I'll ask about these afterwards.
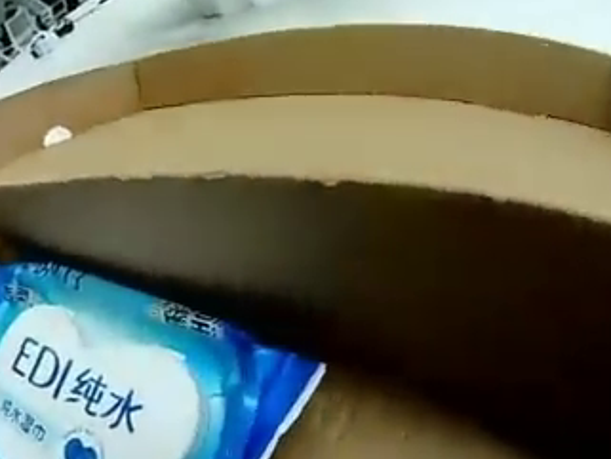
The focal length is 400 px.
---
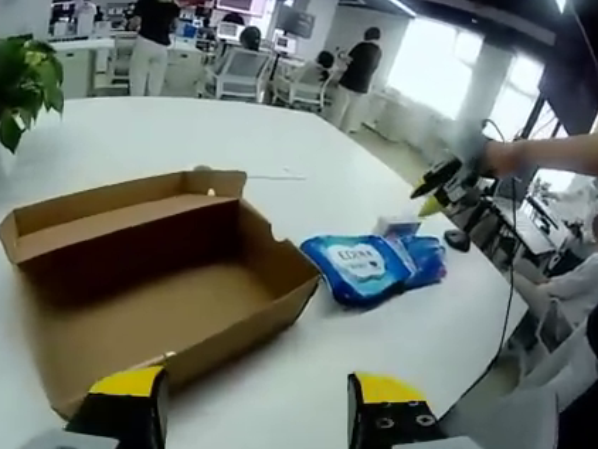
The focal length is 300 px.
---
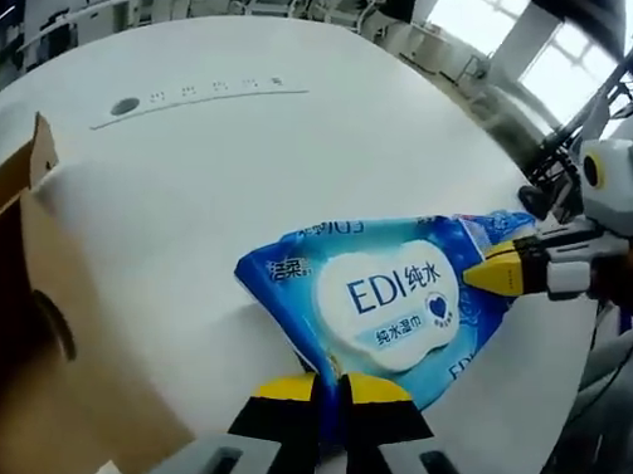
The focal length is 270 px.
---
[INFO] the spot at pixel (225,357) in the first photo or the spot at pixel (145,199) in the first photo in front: spot at pixel (145,199) in the first photo
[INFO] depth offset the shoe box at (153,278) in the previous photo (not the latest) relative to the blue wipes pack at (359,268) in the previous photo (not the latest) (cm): -10.8
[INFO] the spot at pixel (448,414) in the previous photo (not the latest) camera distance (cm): 31.5
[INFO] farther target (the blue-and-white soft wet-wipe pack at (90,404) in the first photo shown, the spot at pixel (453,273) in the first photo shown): blue-and-white soft wet-wipe pack at (90,404) in the first photo shown
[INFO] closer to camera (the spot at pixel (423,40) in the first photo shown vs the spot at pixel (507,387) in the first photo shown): spot at pixel (507,387) in the first photo shown
